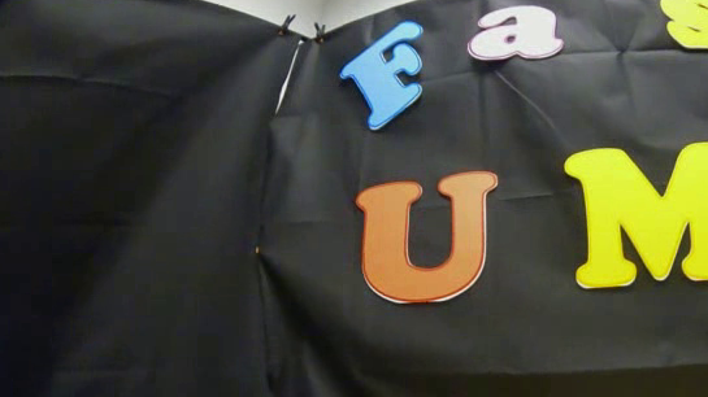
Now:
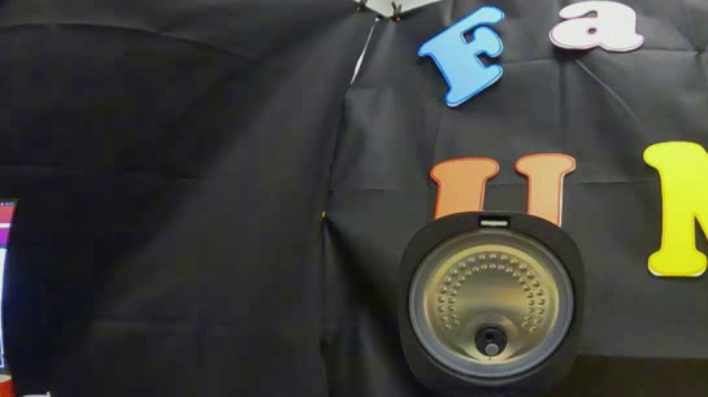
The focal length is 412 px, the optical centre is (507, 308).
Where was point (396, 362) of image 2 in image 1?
[342, 392]
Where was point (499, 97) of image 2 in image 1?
[420, 117]
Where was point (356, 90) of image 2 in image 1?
[281, 119]
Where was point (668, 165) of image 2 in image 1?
[589, 174]
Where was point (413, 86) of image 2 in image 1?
[337, 110]
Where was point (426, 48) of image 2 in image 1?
[348, 70]
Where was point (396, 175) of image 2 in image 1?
[324, 205]
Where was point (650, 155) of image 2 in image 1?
[571, 165]
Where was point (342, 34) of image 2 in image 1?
[265, 61]
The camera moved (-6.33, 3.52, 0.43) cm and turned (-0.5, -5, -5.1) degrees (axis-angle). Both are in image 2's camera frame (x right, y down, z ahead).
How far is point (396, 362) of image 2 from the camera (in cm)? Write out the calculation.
Same point in image 1: (342, 392)
Lens distortion: too large to triangulate
Estimated depth ≈ 85.8 cm
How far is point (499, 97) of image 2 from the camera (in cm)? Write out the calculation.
Same point in image 1: (420, 117)
Lens distortion: too large to triangulate
Estimated depth ≈ 81.0 cm
